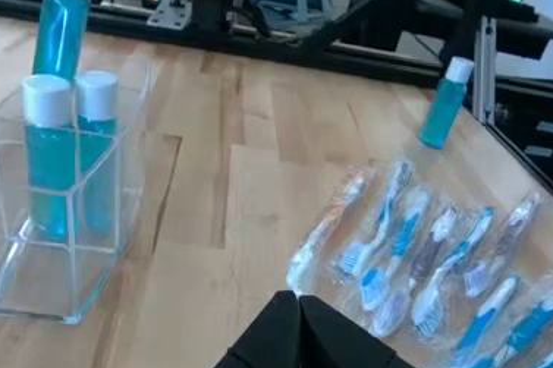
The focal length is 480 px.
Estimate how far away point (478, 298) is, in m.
0.318
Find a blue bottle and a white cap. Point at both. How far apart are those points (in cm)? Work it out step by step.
Blue bottle: at (96, 84), depth: about 25.9 cm
White cap: at (47, 88), depth: about 24.6 cm
Difference across the image: about 2.2 cm
Depth difference = 25.9 - 24.6 = 1.3 cm
Straight-line distance = sqrt(difference across the image^2 + depth difference^2) = sqrt(2.2^2 + 1.3^2) = 2.6 cm
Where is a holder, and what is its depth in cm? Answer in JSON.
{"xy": [60, 261], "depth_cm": 26.8}
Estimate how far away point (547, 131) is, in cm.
75.2
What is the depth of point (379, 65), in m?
0.721
